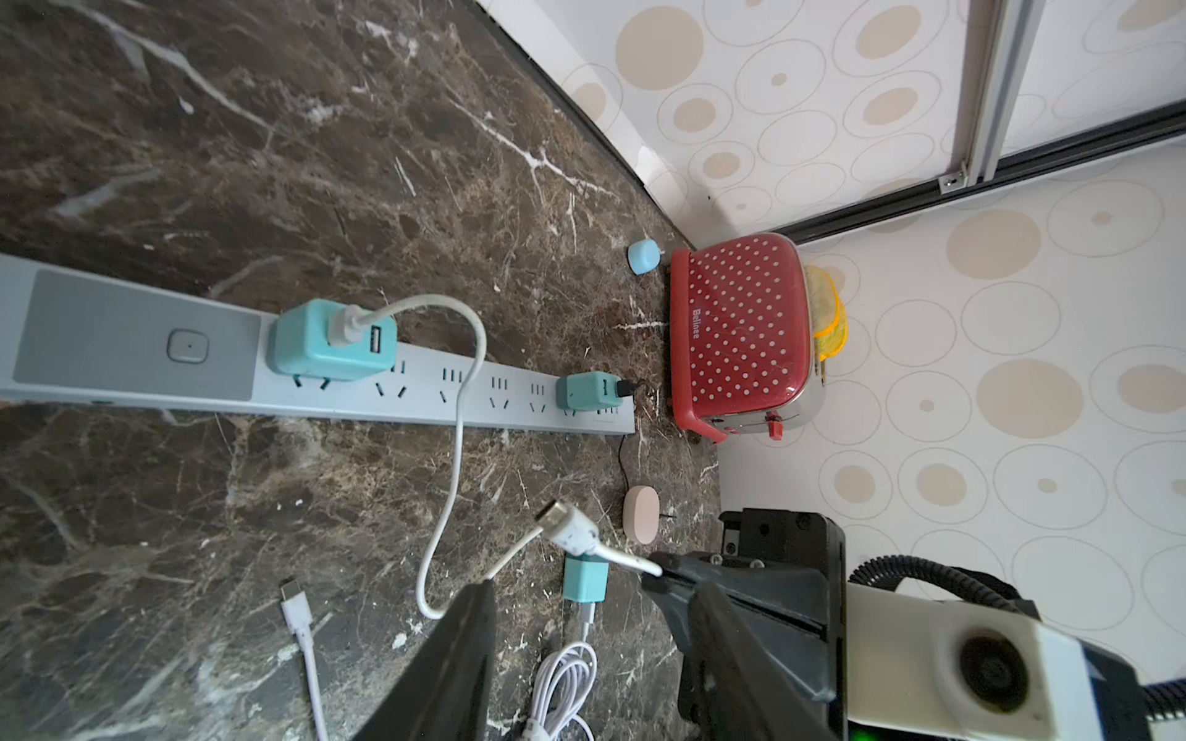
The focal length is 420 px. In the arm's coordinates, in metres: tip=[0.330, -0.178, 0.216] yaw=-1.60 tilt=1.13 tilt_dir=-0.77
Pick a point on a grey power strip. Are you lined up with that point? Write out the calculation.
Grey power strip: at (136, 339)
Going straight down, the gripper lands at: (257, 544)
Gap right in the image ~ -0.062 m
Gap up in the image ~ 0.078 m
Image right, in the arm's axes = (cos(yaw), sin(yaw)) = (cos(-1.60), sin(-1.60)) = (-0.029, -1.000)
Image up, in the arm's axes = (-sin(yaw), cos(yaw)) = (1.000, -0.029)
Move = gap right * image right + gap up * image up = -0.062 * (-0.029, -1.000) + 0.078 * (1.000, -0.029) = (0.080, 0.060) m
Target = tip + move = (0.330, -0.178) + (0.080, 0.060) = (0.410, -0.118) m
Length of the move = sqrt(0.080**2 + 0.060**2) = 0.100 m
Lined up (within 0.02 m)? 0.100 >= 0.02, so no
